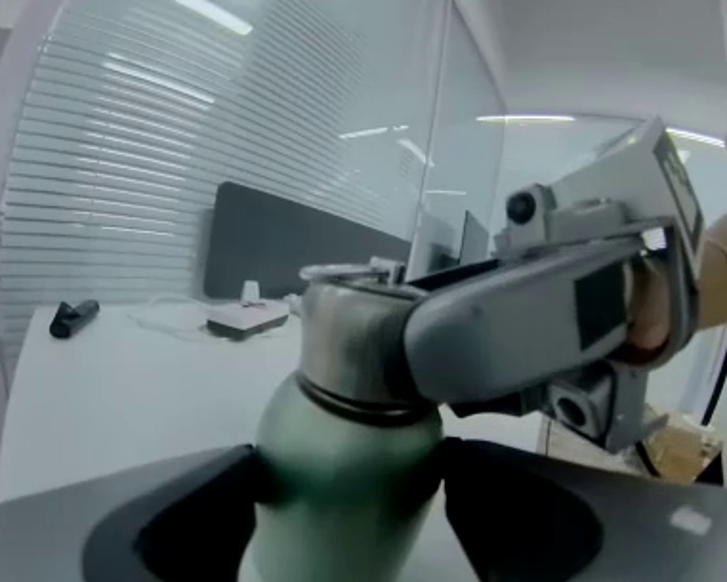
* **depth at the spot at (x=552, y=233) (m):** 0.126
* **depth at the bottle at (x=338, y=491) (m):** 0.074
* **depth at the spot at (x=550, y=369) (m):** 0.063
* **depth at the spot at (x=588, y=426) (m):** 0.106
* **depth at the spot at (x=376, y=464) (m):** 0.076
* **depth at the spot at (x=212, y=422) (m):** 0.201
